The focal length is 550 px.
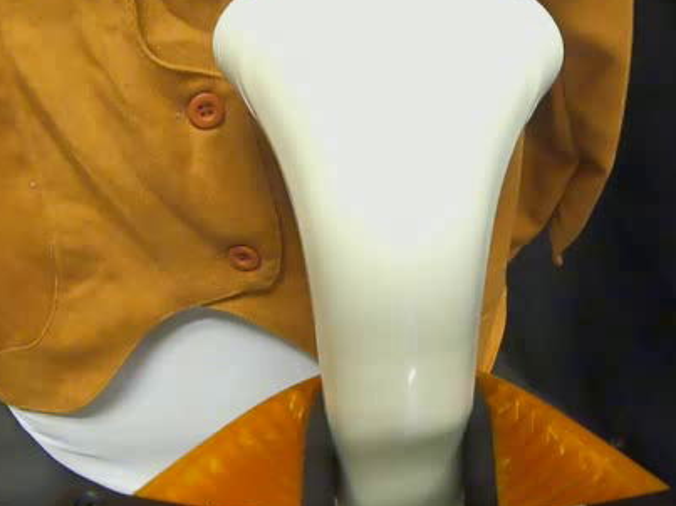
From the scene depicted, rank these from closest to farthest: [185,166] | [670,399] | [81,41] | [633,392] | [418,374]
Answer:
[418,374] < [81,41] < [185,166] < [670,399] < [633,392]

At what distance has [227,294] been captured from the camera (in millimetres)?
270

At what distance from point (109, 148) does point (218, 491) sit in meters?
0.17

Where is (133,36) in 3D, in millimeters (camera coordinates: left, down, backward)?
(83, -92, -189)

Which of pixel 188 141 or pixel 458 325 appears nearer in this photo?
pixel 458 325

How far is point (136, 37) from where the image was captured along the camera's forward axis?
0.19 metres

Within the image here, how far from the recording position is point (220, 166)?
22.5 centimetres

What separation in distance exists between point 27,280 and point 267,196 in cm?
13.7

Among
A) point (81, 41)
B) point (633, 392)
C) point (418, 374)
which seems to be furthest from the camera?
point (633, 392)

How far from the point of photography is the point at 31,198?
0.23 meters

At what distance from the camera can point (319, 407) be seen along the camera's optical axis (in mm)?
129

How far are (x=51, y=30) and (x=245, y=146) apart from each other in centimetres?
10.1

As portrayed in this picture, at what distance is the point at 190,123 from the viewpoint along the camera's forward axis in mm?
212

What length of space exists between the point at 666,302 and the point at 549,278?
0.813ft

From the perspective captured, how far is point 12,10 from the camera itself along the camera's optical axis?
0.18m

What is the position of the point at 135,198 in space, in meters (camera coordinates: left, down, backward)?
(0.090, -0.024, -0.231)

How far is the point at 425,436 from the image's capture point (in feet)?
0.38

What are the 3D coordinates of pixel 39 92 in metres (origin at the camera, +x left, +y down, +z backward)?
(0.131, -0.070, -0.202)

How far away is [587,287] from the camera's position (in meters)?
0.76

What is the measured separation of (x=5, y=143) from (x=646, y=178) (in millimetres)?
636

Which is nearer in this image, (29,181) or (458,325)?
(458,325)

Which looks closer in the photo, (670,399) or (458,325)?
(458,325)

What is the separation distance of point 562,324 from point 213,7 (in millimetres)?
819
